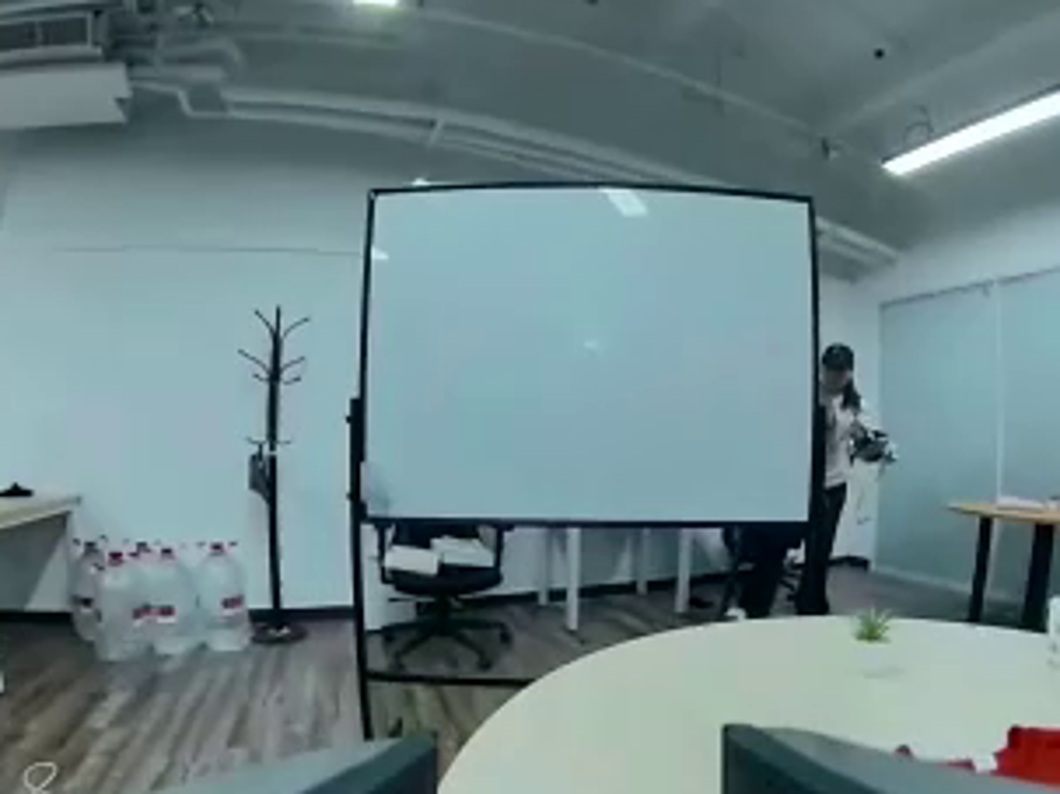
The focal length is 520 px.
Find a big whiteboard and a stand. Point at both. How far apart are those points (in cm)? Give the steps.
Big whiteboard: pixel (575, 355), depth ≈ 129.9 cm
Stand: pixel (271, 627), depth ≈ 256.6 cm
Difference in the image plane ≈ 198.4 cm
Depth difference = 256.6 − 129.9 = 126.7 cm
Total distance = √(difference in the image plane² + depth difference²) = √(198.4² + 126.7²) = 235.4 cm
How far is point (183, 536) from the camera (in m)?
2.474
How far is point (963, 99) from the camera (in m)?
2.731
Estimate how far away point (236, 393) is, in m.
2.575
